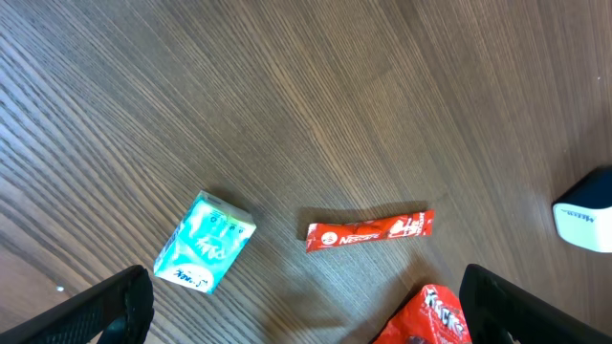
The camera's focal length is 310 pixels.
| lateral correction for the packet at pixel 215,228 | left |
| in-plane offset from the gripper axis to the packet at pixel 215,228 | left 71 mm, then down 75 mm |
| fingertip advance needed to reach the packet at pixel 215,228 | 129 mm |
